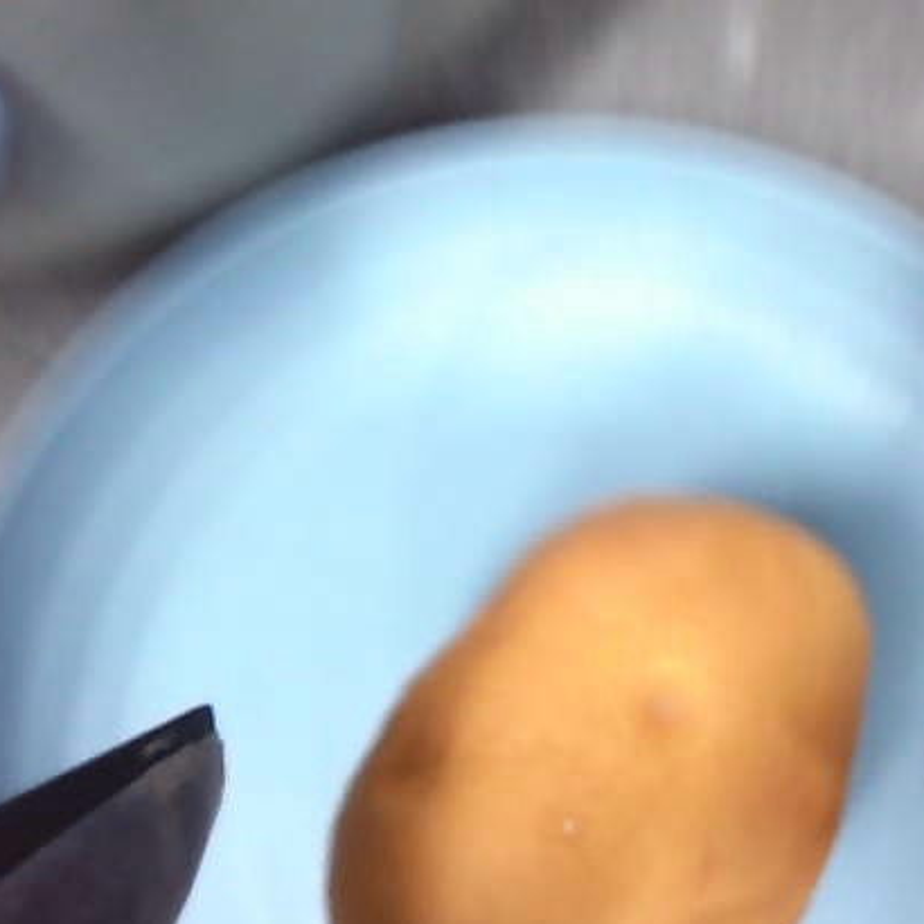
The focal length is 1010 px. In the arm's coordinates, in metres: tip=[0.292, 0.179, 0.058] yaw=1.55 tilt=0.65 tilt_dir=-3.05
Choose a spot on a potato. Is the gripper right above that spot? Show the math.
Potato: pixel (596, 798)
Spot straight below the gripper: (580, 734)
Error right in the picture ≈ 0.003 m
Error up in the picture ≈ -0.009 m
Picture right, in the arm's axes = (cos(yaw), sin(yaw)) = (cos(1.55), sin(1.55)) = (0.021, 1.000)
Picture up, in the arm's axes = (-sin(yaw), cos(yaw)) = (-1.000, 0.021)
Move = error right * picture right + error up * picture up = 0.003 * (0.021, 1.000) + (-0.009) * (-1.000, 0.021) = (0.009, 0.003) m
Target = tip + move = (0.292, 0.179) + (0.009, 0.003) = (0.301, 0.182) m
Distance to move = sqrt(0.009^2 + 0.003^2) = 0.009 m
Lined up (within 0.02 m)? 0.009 < 0.02, so yes
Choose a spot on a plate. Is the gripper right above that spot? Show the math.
Plate: pixel (465, 336)
Spot straight below the gripper: (580, 734)
Error right in the picture ≈ -0.026 m
Error up in the picture ≈ 0.074 m
Picture right, in the arm's axes = (cos(yaw), sin(yaw)) = (cos(1.55), sin(1.55)) = (0.021, 1.000)
Picture up, in the arm's axes = (-sin(yaw), cos(yaw)) = (-1.000, 0.021)
Move = error right * picture right + error up * picture up = -0.026 * (0.021, 1.000) + 0.074 * (-1.000, 0.021) = (-0.075, -0.024) m
Target = tip + move = (0.292, 0.179) + (-0.075, -0.024) = (0.217, 0.155) m
Distance to move = sqrt((-0.075)^2 + (-0.024)^2) = 0.079 m
Lined up (within 0.02 m)? 0.079 >= 0.02, so no
